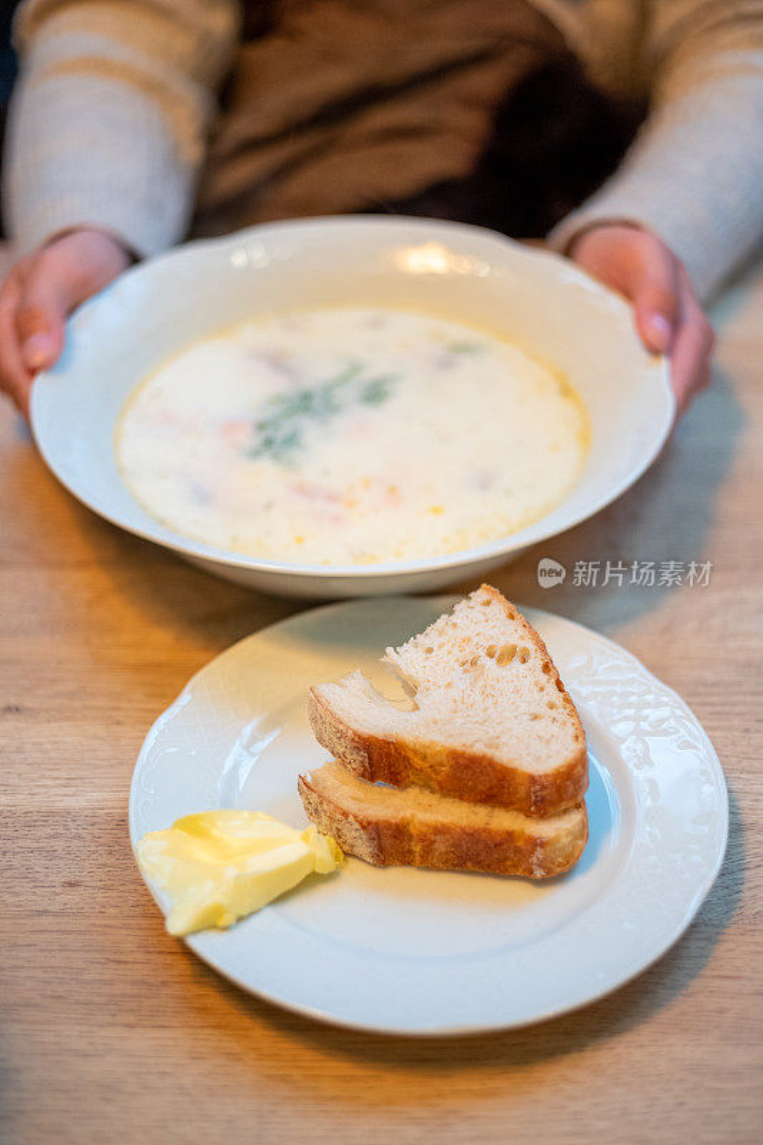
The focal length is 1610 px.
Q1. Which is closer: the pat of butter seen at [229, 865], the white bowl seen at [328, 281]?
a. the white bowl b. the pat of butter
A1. b

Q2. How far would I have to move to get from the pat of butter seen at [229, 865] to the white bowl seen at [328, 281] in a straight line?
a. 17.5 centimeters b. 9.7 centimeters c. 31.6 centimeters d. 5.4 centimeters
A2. c

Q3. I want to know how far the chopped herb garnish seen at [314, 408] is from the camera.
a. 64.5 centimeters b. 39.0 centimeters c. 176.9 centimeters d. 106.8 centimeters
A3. a

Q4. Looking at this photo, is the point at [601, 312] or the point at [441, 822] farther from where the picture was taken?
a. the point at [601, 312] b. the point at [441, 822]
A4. a

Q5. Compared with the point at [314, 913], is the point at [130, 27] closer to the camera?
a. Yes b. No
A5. b

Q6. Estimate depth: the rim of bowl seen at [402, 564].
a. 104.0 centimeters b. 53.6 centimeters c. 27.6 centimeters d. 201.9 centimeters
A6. b

